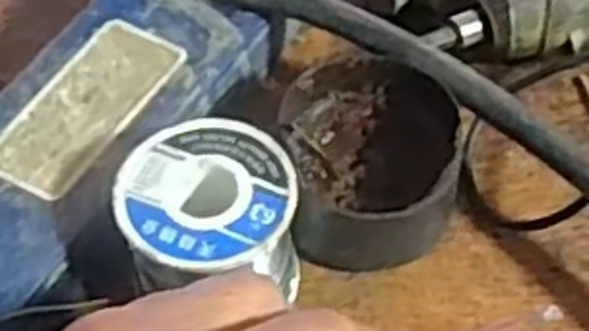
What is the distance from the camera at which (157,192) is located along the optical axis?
314 millimetres

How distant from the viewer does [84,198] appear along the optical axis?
1.098 ft

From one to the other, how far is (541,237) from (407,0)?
0.342 feet

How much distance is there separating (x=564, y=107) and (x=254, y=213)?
0.139 meters

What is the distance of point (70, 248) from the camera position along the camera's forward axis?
327mm

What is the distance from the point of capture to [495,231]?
35.9cm

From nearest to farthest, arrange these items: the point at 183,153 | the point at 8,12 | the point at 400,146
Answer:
the point at 183,153 → the point at 400,146 → the point at 8,12

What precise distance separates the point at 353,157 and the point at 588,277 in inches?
3.30

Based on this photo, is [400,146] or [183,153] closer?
[183,153]

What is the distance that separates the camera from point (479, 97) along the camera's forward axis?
34.4 cm

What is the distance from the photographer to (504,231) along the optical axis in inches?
14.13

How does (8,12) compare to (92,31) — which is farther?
(8,12)

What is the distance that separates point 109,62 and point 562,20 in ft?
0.508

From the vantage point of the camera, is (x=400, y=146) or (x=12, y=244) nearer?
(x=12, y=244)

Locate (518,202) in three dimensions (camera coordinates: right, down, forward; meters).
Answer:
(0.075, 0.012, 0.366)

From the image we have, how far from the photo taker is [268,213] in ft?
1.016

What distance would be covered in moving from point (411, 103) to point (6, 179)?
132 mm

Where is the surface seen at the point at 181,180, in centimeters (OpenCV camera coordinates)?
(-3.3, 0.4, 31.7)

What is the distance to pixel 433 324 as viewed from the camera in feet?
1.121

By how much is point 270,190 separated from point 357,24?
0.077 m

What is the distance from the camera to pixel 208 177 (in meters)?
0.318

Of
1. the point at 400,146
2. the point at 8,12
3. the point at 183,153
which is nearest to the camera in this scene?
the point at 183,153

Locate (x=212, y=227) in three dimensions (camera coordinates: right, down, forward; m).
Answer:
(-0.023, 0.017, 0.308)
